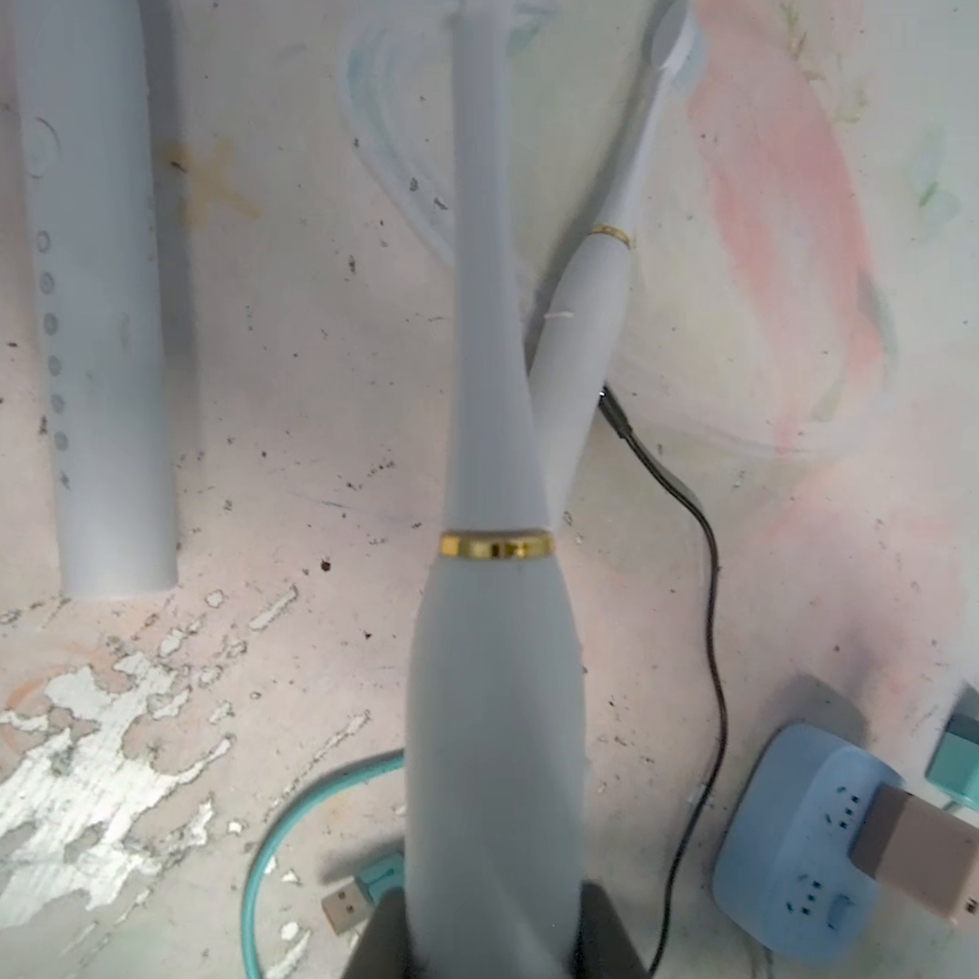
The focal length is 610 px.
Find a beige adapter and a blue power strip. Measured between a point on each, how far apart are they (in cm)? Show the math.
Beige adapter: at (922, 851), depth ~ 27.1 cm
Blue power strip: at (798, 860), depth ~ 27.5 cm
Difference across the image ~ 5.4 cm
Depth difference = 27.5 - 27.1 = 0.4 cm
Total distance = sqrt(difference across the image**2 + depth difference**2) = sqrt(5.4**2 + 0.4**2) = 5.4 cm
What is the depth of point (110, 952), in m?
0.175
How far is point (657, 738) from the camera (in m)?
0.264
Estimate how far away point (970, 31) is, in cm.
28.4
